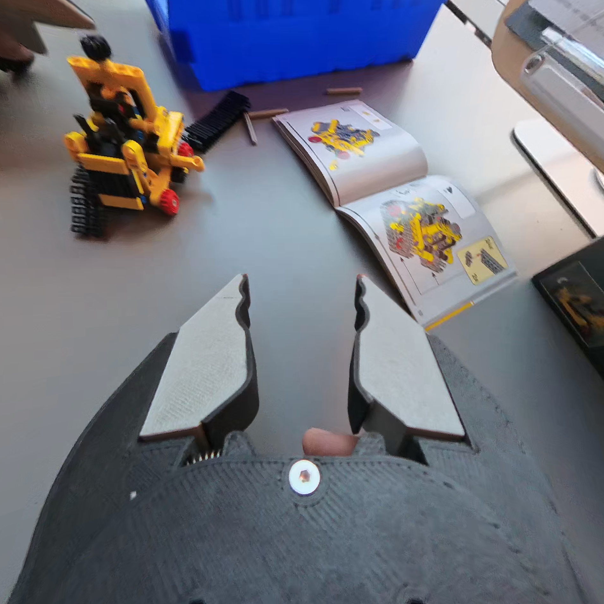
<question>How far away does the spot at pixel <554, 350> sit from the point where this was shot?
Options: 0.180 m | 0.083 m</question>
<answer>0.180 m</answer>
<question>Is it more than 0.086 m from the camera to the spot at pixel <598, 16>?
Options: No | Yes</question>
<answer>Yes</answer>
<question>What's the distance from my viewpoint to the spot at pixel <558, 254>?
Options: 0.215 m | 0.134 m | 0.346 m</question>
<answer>0.215 m</answer>
